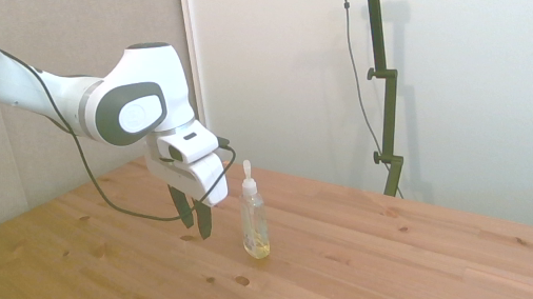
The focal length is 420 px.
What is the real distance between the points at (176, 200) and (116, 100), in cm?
27.4
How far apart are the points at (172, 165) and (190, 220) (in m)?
0.14
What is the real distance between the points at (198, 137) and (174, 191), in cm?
15.6
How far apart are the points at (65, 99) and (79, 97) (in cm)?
3.9
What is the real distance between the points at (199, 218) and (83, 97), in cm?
28.3
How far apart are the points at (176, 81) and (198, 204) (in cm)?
21.0
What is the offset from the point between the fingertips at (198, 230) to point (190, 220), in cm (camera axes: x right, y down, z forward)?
-1.7, -1.1, 2.0
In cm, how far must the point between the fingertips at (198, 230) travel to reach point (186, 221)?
2.9
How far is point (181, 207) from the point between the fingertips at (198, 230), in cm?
5.0
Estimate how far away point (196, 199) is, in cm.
68.8
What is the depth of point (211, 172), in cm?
63.0
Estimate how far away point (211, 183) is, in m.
0.63
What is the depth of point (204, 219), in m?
0.70
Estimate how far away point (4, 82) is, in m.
0.56
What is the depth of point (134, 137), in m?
0.58
